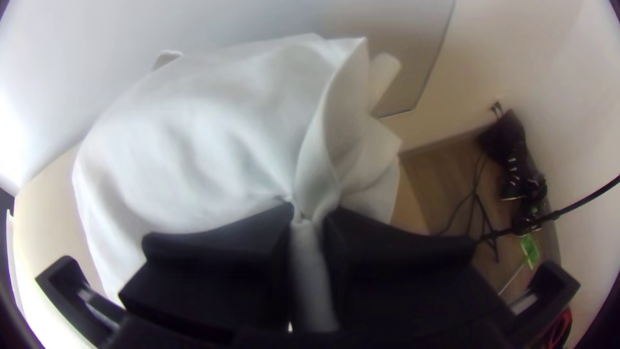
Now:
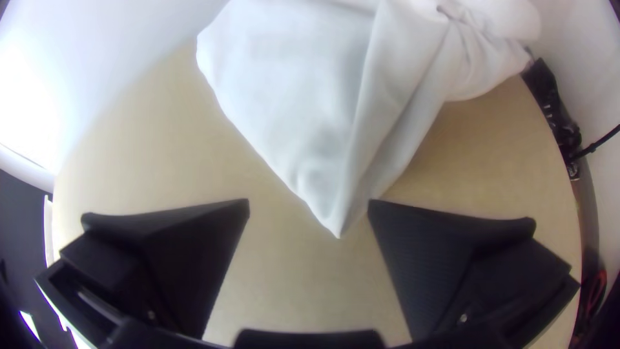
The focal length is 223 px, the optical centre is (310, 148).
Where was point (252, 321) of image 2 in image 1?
out of view
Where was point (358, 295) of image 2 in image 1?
out of view
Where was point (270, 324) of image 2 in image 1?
out of view
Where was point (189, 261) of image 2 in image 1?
on the gripper
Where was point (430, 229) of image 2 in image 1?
on the gripper
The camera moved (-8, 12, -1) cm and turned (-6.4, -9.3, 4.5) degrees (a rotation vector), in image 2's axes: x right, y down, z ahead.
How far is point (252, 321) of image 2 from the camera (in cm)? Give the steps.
Same point in image 1: out of view, so can't triangulate
Depth ≈ 12.2 cm
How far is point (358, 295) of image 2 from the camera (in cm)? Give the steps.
Same point in image 1: out of view, so can't triangulate
Depth ≈ 11.4 cm
